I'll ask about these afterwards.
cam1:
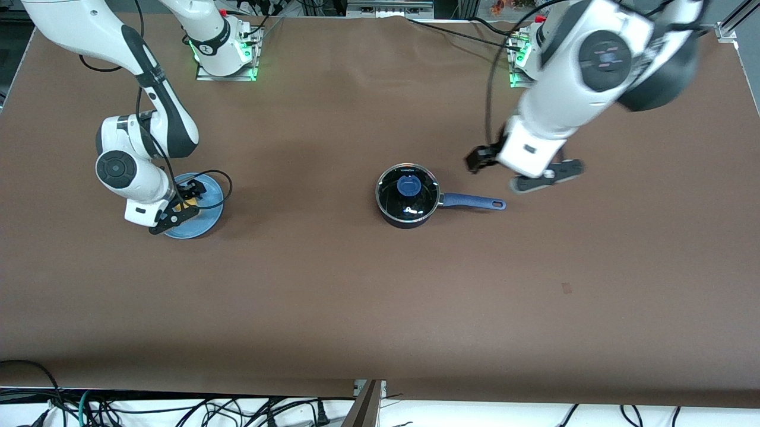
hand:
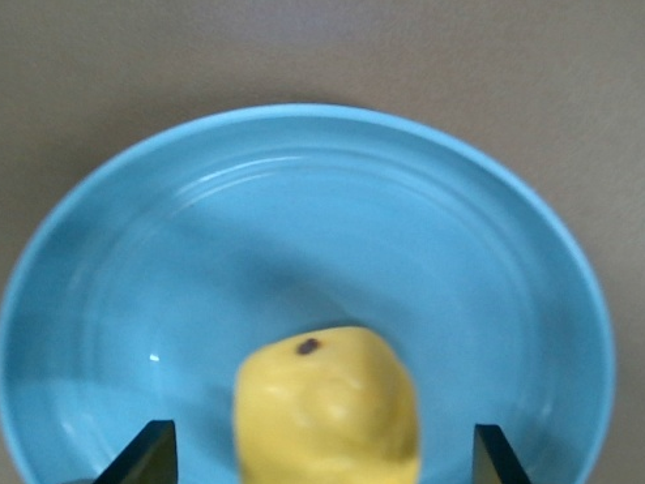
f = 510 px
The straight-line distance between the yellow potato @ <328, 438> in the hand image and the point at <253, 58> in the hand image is 0.113 meters.
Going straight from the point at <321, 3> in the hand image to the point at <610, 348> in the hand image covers 0.138 meters.
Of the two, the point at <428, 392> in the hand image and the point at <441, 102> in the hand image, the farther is the point at <428, 392> in the hand image.
